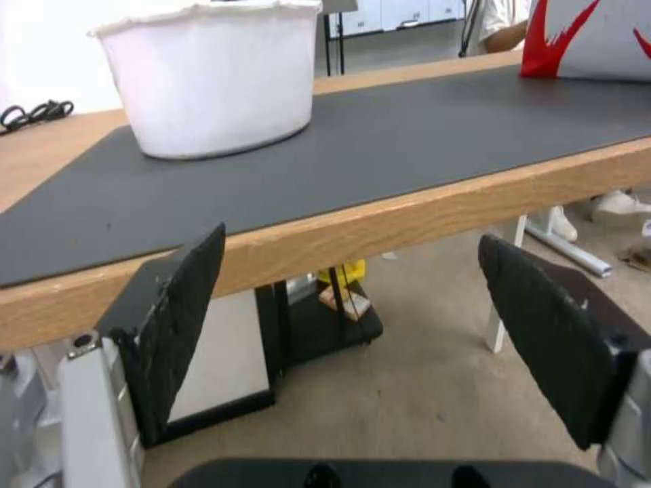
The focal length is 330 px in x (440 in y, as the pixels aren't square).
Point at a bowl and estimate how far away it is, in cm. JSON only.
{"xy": [210, 82], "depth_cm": 28.0}
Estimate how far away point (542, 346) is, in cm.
9.5
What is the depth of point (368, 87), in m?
0.567
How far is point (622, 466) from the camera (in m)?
0.076
